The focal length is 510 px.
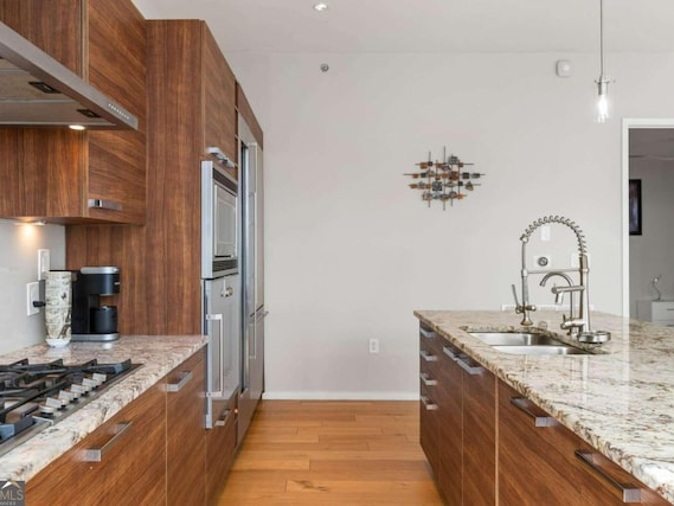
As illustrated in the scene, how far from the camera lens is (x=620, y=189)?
4209 mm

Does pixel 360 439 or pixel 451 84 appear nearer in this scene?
pixel 360 439

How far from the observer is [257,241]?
3711 mm

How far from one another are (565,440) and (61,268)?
201 cm

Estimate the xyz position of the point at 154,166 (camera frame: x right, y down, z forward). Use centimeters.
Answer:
(-80, -38, 222)

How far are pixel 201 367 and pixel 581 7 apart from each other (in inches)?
129

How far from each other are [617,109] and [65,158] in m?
4.16

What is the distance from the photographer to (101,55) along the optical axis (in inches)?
68.4

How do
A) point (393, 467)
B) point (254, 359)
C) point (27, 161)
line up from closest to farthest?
point (27, 161) → point (393, 467) → point (254, 359)

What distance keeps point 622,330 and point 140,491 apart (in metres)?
1.99

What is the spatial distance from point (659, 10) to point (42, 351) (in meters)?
4.08

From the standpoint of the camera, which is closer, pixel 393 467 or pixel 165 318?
pixel 165 318

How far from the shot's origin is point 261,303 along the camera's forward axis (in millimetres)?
3784

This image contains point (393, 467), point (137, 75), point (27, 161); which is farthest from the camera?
point (393, 467)

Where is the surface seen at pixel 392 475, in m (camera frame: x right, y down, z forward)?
(0.30, 1.19, 2.75)

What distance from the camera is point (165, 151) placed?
222 cm

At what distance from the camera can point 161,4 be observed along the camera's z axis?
323 centimetres

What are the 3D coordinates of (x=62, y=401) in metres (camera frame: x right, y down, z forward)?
(-0.62, 0.33, 1.14)

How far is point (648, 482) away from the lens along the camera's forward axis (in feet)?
2.55

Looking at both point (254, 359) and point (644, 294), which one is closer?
point (254, 359)

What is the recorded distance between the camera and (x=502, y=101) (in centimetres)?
421

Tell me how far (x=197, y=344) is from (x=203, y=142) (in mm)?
858

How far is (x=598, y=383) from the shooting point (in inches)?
51.8
